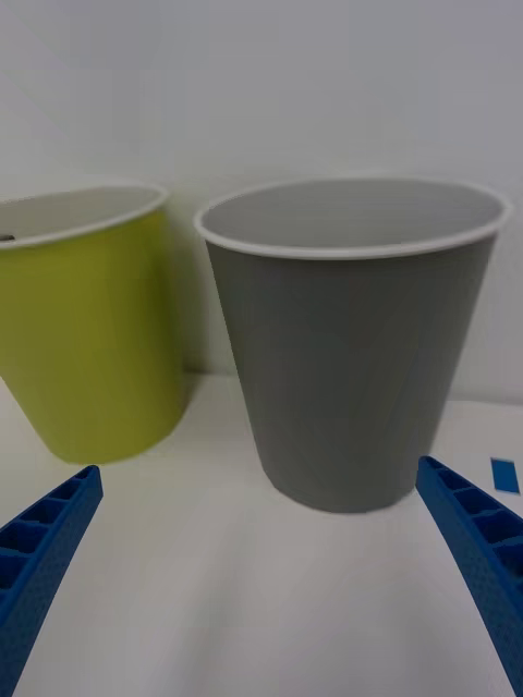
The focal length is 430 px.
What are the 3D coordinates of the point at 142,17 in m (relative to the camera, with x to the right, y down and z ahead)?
(-0.096, -0.269, 0.343)

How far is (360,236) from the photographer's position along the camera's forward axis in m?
0.378

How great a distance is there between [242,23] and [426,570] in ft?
1.439

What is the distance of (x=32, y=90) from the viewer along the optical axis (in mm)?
397

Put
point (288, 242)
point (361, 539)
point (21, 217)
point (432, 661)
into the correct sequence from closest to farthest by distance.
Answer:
point (432, 661)
point (361, 539)
point (288, 242)
point (21, 217)

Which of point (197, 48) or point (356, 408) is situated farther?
point (197, 48)

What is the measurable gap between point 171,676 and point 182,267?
36.0cm

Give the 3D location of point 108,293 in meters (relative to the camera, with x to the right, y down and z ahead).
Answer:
(-0.117, -0.043, 0.329)

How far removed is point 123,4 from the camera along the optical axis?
0.341m

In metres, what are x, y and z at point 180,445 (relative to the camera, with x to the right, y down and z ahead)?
(-0.082, 0.100, 0.441)

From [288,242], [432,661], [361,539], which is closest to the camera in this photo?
[432,661]

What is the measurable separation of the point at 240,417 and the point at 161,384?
10.1 cm

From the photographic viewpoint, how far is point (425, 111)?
333mm

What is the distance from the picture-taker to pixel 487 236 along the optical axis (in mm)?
230

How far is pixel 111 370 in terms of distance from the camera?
36.9 cm

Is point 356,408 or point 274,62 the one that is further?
point 274,62

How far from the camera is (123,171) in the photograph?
0.420m

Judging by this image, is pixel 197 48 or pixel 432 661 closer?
pixel 432 661

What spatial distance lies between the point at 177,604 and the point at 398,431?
0.658 ft

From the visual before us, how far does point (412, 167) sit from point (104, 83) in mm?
282

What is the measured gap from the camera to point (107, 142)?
40.8 cm

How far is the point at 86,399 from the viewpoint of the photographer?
1.236 ft

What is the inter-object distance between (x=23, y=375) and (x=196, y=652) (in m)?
0.252
